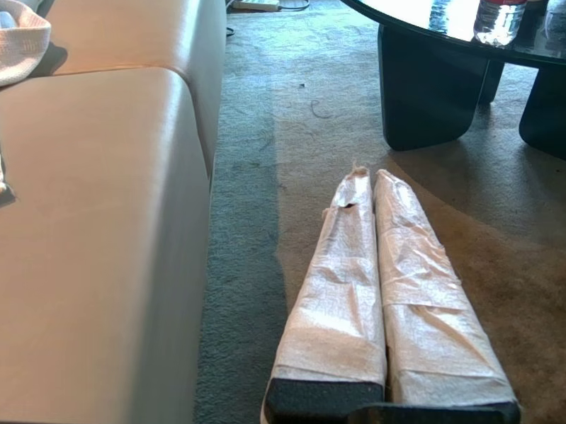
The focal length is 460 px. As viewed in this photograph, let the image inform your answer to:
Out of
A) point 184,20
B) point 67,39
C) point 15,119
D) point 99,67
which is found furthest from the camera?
point 184,20

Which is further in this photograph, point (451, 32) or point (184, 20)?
point (184, 20)

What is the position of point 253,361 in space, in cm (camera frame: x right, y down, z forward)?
(-5.0, 26.2, 80.9)

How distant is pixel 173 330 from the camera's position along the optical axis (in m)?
0.464

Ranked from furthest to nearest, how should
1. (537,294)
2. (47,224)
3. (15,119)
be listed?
1. (537,294)
2. (15,119)
3. (47,224)

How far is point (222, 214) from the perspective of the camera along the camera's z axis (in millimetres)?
1058

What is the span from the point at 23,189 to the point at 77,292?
152 mm

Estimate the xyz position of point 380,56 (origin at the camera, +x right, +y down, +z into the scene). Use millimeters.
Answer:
(220, -348, 1004)

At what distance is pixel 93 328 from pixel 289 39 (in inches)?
59.72

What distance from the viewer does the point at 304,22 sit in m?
1.790

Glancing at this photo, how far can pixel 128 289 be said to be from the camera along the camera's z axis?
39.4cm

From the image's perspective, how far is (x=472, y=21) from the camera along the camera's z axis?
72.4 cm

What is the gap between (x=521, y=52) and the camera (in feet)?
2.103

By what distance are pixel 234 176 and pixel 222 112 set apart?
0.296 m

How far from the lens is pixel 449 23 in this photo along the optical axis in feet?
2.373

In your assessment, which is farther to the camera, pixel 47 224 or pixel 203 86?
pixel 203 86

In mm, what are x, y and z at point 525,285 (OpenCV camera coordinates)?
(486, 148, 871)

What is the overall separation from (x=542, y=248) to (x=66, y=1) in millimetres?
1039

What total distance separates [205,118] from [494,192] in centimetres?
70.5

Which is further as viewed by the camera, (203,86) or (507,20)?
(203,86)

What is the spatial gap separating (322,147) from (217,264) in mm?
449

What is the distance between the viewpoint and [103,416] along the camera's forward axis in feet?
1.029

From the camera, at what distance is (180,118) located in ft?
2.009
